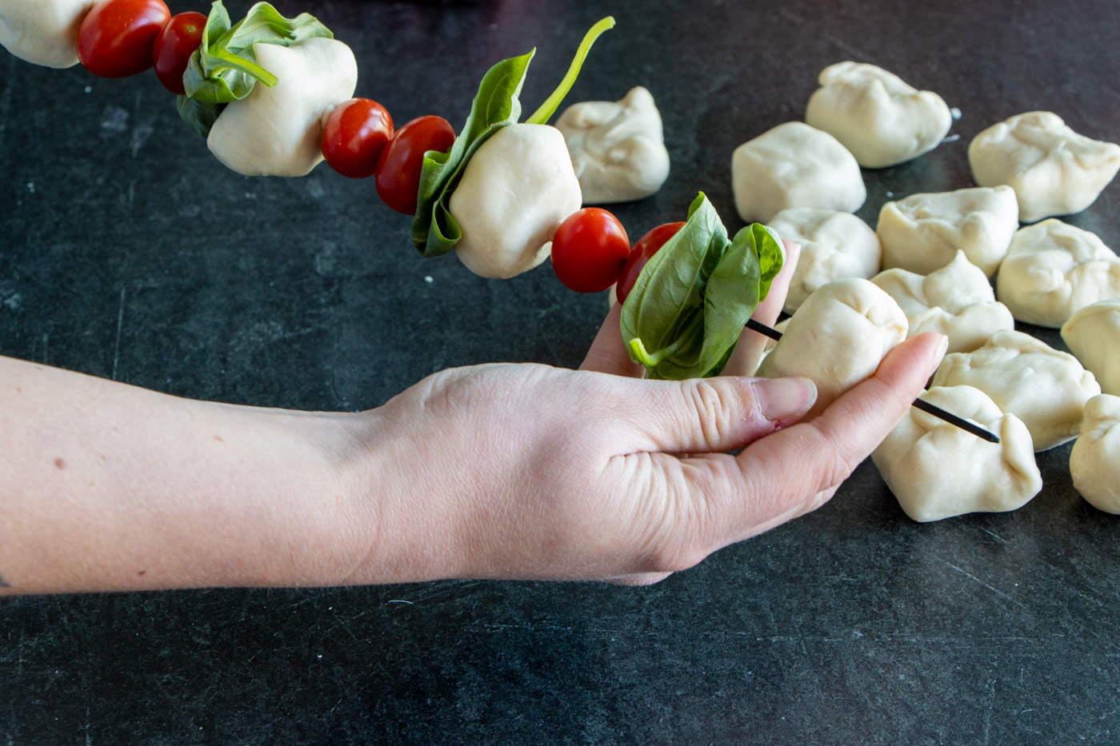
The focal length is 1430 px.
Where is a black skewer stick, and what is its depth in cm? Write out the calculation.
Pixel: (918, 401)
Edge pixels: (747, 321), (998, 441)
Size in the image = sqrt((998 - 747)^2 + (441 - 321)^2) = 278 px
Real size: about 7.4 cm
Distance = focal length * real size / size in the image = 1430 * 7.4 / 278 = 38.1 cm
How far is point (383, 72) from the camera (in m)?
0.632
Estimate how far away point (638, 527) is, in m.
0.366
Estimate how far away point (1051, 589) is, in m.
0.450
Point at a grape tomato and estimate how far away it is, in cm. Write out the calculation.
Pixel: (643, 257)
Edge pixels: (615, 297), (669, 223)
Size in the image = sqrt((669 - 615)^2 + (297 - 223)^2) = 92 px
Real size: about 2.5 cm
Distance = focal length * real size / size in the image = 1430 * 2.5 / 92 = 38.9 cm
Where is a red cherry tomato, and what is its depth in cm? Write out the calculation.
Pixel: (410, 161)
Edge pixels: (386, 203), (434, 117)
Size in the image = sqrt((434 - 386)^2 + (203 - 117)^2) = 98 px
Real size: about 2.9 cm
Distance = focal length * real size / size in the image = 1430 * 2.9 / 98 = 42.3 cm
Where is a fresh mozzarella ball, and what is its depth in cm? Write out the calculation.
Pixel: (1025, 383)
Edge pixels: (946, 357), (1083, 408)
Size in the image = sqrt((1083 - 946)^2 + (408 - 357)^2) = 146 px
Real size: about 4.9 cm
Distance = focal length * real size / size in the image = 1430 * 4.9 / 146 = 48.0 cm
